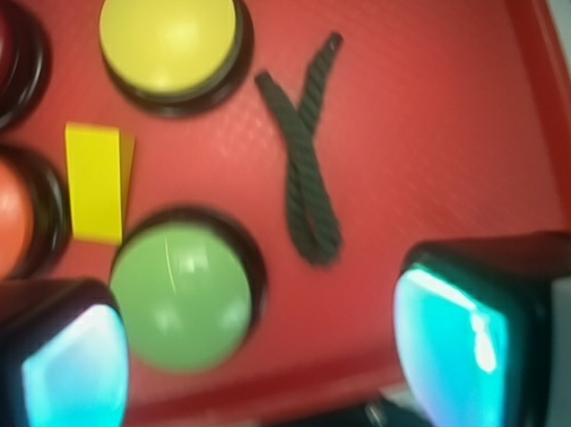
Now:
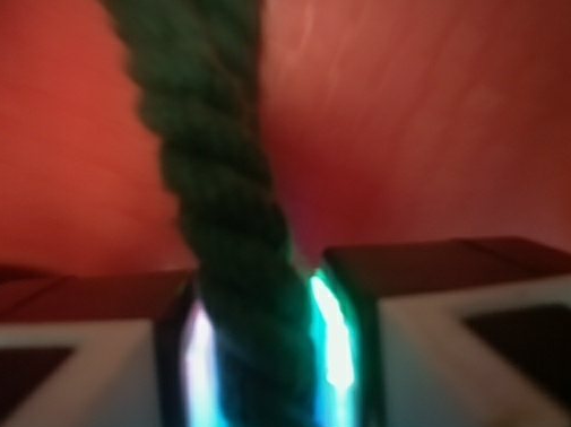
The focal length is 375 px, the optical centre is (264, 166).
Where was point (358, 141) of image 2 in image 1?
[359, 170]
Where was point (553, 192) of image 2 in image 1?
[432, 204]
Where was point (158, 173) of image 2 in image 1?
[281, 167]
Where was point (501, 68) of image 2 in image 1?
[417, 153]
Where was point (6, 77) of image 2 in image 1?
[225, 116]
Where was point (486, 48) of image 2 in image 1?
[412, 144]
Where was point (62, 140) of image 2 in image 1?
[243, 146]
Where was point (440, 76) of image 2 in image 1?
[393, 151]
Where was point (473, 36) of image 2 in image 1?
[408, 139]
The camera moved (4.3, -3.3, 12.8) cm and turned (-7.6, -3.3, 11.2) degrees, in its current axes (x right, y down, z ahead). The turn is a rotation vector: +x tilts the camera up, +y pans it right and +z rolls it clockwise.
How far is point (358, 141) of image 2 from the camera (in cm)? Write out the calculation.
Same point in image 1: (359, 170)
Lens distortion: small
With the camera's turn undone = (359, 170) rotated by (7.6, 3.3, -11.2) degrees = (377, 99)
Shift in y = 99 - 141 = -42 px
Pixels from centre = 99 - 166 = -67 px
Depth = (focal length * move down - pixels from centre * move ahead) / shift = (375 * (-3.3) - (-67) * 12.8) / (-42) = (-1237.5 - (-857.6)) / (-42) = -379.9 / (-42) = 9.0 cm
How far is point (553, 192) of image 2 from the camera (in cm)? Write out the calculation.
Same point in image 1: (432, 204)
Lens distortion: too large to triangulate
Estimated depth ~ 8.2 cm
